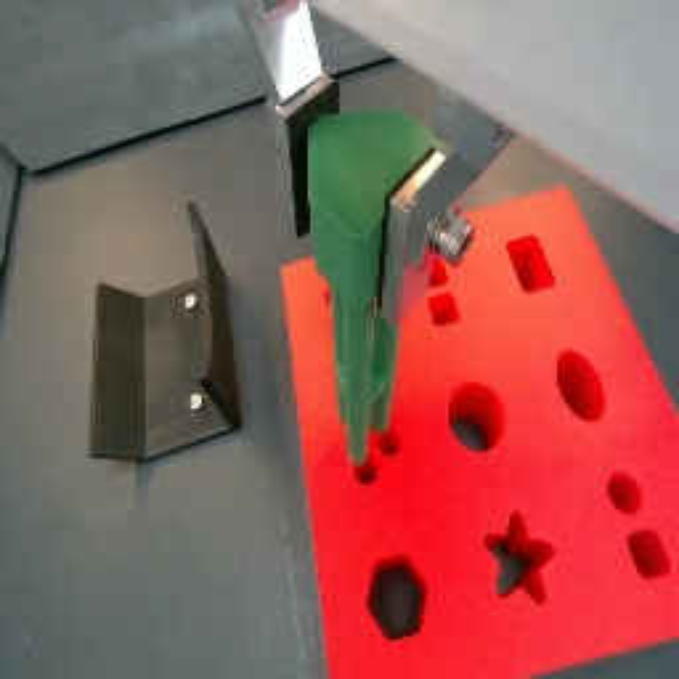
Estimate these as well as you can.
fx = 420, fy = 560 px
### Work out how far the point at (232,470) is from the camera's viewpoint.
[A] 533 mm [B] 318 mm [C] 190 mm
B

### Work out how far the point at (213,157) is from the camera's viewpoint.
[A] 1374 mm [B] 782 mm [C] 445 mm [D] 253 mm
C

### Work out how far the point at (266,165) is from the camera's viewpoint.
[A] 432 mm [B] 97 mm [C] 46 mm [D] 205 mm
A

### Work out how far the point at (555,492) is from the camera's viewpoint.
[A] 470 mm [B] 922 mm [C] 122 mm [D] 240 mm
D

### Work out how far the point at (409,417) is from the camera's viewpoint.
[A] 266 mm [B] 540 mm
A

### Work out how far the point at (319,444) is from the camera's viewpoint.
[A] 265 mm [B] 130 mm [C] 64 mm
A

